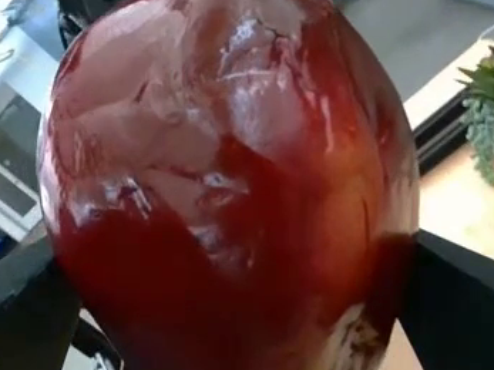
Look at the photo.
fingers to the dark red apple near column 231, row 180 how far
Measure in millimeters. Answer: I'd put it at 46 mm.
